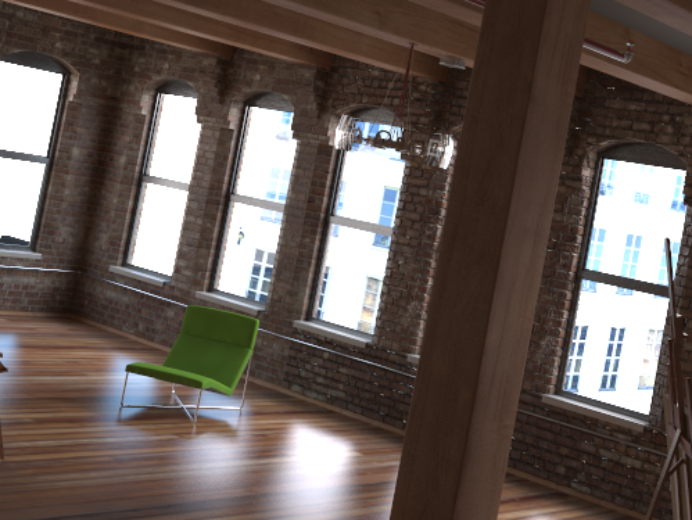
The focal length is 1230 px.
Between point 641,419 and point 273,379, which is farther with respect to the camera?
point 273,379

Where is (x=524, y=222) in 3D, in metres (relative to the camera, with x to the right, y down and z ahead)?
(0.67, -0.14, 4.56)

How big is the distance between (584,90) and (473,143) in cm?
553

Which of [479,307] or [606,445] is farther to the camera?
[606,445]

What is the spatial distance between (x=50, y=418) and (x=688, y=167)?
5108 millimetres

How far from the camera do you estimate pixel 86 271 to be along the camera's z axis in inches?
563

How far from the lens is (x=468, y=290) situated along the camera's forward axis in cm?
458

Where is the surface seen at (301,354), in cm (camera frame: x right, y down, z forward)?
(-41, 88, 1188)

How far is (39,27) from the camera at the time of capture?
13.4 m

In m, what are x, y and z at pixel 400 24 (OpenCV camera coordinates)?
(0.36, -1.58, 8.17)

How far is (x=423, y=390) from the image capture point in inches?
185

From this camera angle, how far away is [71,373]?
11.2m

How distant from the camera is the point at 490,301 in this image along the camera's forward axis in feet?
14.8

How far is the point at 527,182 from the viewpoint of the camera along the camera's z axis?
14.9 ft

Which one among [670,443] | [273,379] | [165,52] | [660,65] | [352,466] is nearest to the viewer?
[670,443]

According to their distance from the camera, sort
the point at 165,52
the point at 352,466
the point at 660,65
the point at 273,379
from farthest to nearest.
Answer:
the point at 165,52
the point at 273,379
the point at 352,466
the point at 660,65

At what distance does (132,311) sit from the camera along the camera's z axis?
13684 mm

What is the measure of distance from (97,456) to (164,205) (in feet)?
18.0

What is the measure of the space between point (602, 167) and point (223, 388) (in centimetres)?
361

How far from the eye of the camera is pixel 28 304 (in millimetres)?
13998

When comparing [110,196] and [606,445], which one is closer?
[606,445]

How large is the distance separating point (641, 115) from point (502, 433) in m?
5.39

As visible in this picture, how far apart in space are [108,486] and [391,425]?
3624mm
